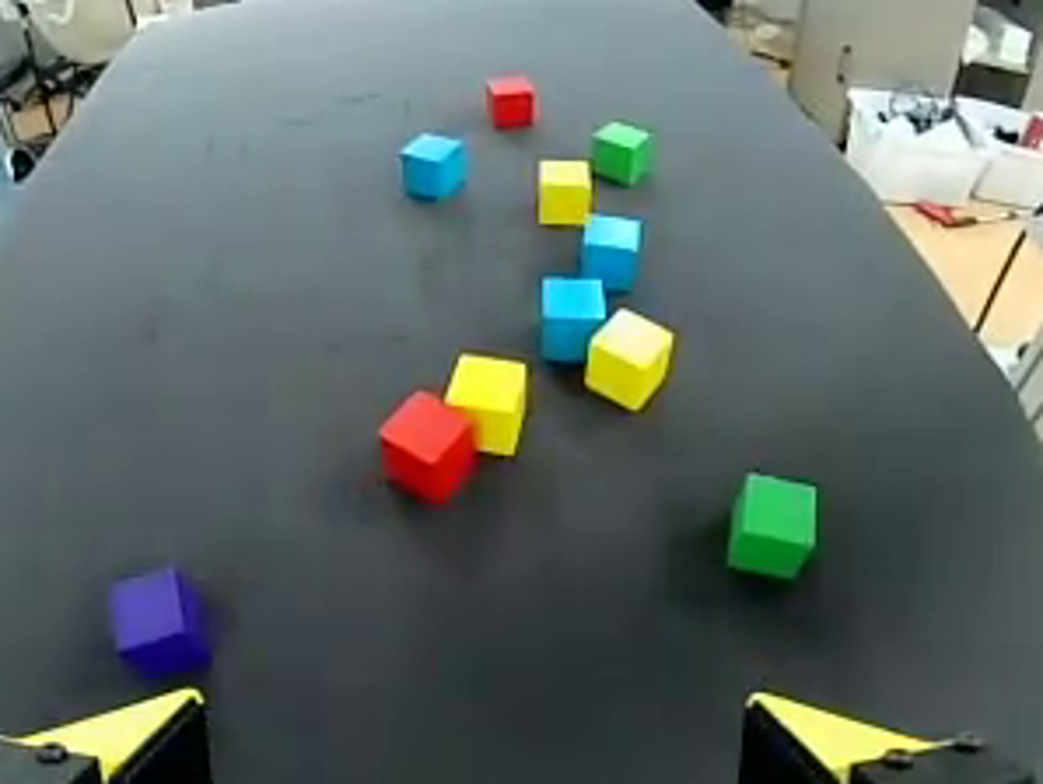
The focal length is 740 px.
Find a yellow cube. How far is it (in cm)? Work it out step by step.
Position in the image: (488, 386)
Opposite edges: (479, 448), (492, 358)
Size in pixels = √((492 - 479)² + (448 - 358)²) = 91 px
Physical size ≈ 4.0 cm
Distance from the camera = focal length × physical size / size in pixels = 740 × 4.0 / 91 = 32.5 cm
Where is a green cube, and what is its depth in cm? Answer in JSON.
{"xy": [775, 509], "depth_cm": 27.6}
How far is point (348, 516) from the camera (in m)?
0.318
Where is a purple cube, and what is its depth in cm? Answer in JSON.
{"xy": [162, 638], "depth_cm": 25.1}
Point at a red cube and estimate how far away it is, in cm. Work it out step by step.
Position in the image: (425, 439)
Opposite edges: (404, 483), (452, 411)
Size in pixels = √((452 - 404)² + (483 - 411)²) = 87 px
Physical size ≈ 3.7 cm
Distance from the camera = focal length × physical size / size in pixels = 740 × 3.7 / 87 = 31.5 cm
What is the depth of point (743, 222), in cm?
44.6
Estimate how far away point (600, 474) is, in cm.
32.6
